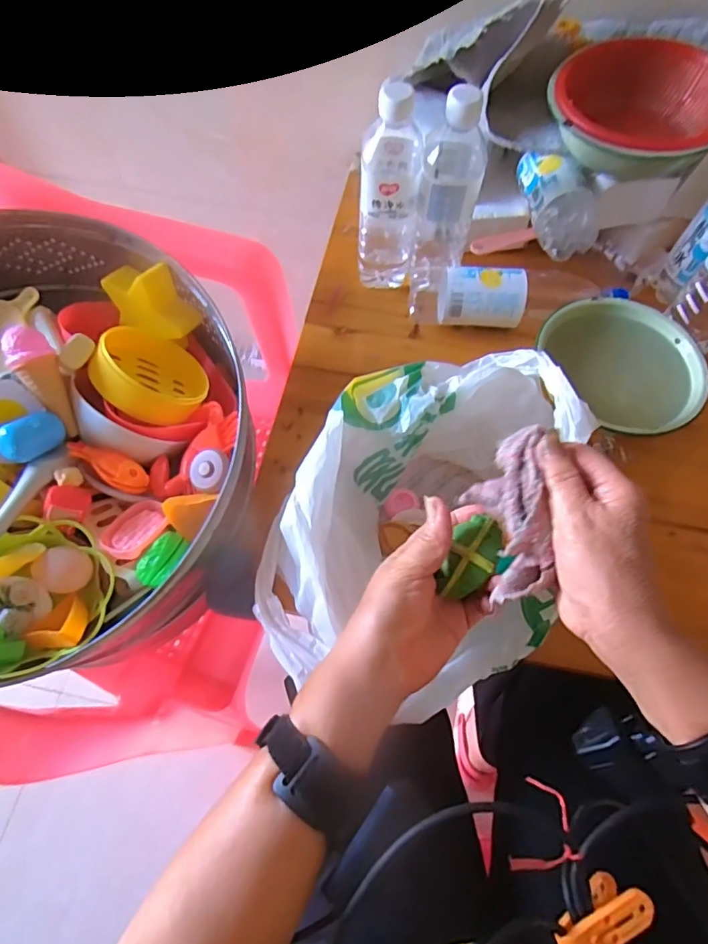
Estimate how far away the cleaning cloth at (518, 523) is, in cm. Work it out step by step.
Opposite edges: (506, 438), (513, 600)
Physical size: about 10.6 cm
Apparent size = sqrt((513 - 506)^2 + (600 - 438)^2) = 162 px
Focal length: about 520 px
Depth = focal length * physical size / apparent size = 520 * 10.6 / 162 = 34.0 cm
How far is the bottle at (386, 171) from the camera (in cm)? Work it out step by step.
Opposite edges: (394, 79), (387, 289)
Physical size: about 22.6 cm
Apparent size = sqrt((394 - 387)^2 + (289 - 79)^2) = 210 px
Depth = focal length * physical size / apparent size = 520 * 22.6 / 210 = 56.0 cm
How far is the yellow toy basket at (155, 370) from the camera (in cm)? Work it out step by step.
Opposite edges: (94, 351), (204, 401)
Physical size: about 11.1 cm
Apparent size = sqrt((204 - 94)^2 + (401 - 351)^2) = 121 px
Depth = focal length * physical size / apparent size = 520 * 11.1 / 121 = 47.7 cm
